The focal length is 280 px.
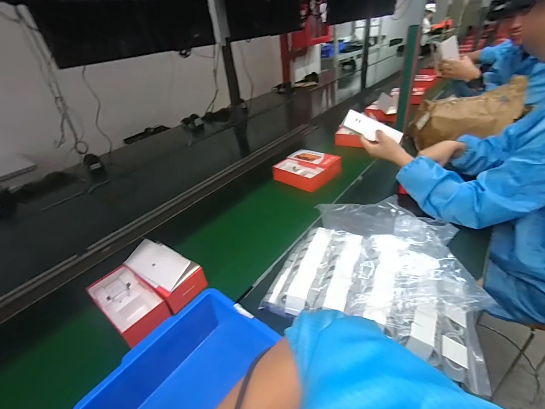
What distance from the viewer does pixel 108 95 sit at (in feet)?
3.464

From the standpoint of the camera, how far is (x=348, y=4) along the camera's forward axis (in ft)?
7.267

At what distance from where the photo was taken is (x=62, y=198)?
3.595 ft

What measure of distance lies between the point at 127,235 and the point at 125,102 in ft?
2.094

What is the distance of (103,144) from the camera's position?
1.406 metres

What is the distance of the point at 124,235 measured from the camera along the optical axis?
2.672ft

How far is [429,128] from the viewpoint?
101.2 cm

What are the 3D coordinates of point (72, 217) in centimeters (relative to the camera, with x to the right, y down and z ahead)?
(-81.3, 5.4, 112.1)

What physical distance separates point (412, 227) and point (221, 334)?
0.487 m

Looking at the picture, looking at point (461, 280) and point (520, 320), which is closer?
point (461, 280)

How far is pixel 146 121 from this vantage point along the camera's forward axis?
127.7 centimetres

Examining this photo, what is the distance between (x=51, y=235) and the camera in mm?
1093

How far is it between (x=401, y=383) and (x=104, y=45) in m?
1.389

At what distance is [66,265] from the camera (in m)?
0.722

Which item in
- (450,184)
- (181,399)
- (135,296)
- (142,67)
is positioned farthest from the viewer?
(142,67)

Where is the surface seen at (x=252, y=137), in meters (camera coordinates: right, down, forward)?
(-0.140, -0.461, 1.894)

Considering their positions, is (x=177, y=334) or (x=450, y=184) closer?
(x=177, y=334)

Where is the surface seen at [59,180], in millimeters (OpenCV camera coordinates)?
(-867, -96, 1122)

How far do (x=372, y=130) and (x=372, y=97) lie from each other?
1.434m

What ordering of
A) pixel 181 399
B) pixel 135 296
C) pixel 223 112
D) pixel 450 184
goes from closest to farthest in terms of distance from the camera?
1. pixel 181 399
2. pixel 135 296
3. pixel 450 184
4. pixel 223 112

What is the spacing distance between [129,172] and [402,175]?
1.081 meters

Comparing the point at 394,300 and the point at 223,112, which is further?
the point at 223,112

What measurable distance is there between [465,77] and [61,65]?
1673 millimetres
